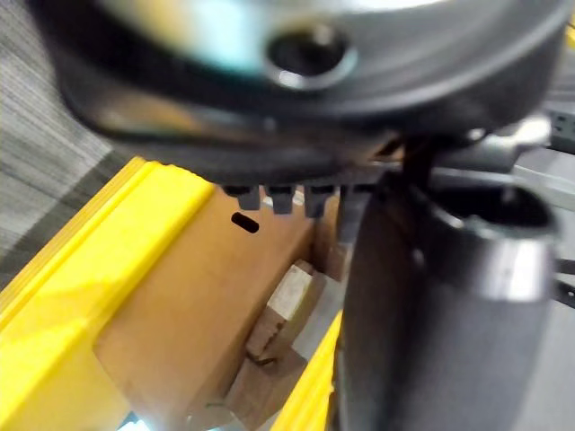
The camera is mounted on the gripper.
In this image, the depth of point (39, 109) is roughly 53 cm.
In this image, the depth of point (67, 249) is roughly 48 cm.
In this image, the depth of point (48, 281) is roughly 49 cm.
In this image, the depth of point (7, 383) is roughly 50 cm.
In this image, the depth of point (385, 378) is roughly 5 cm.
In this image, the depth of point (287, 184) is roughly 8 cm.
